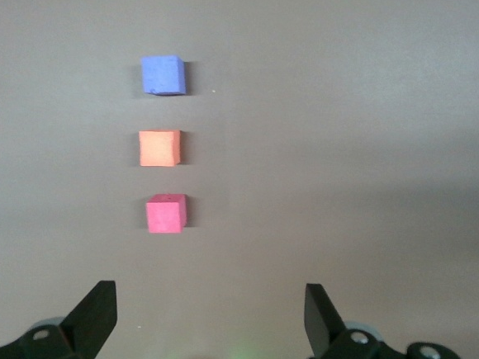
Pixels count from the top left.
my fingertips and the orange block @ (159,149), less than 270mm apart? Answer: no
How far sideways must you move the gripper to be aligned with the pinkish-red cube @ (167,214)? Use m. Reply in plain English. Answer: Lining my fingers up with the pinkish-red cube @ (167,214) takes a sideways move of 0.107m to the left.
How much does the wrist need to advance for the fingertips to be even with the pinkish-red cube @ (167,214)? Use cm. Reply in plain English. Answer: Only counting the approach direction, the pinkish-red cube @ (167,214) is forward of the fingertip plane by 41.9cm.
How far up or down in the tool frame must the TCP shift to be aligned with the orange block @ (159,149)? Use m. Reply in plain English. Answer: In the gripper's frame, the vertical correction needed to align with the orange block @ (159,149) is 0.082m up.
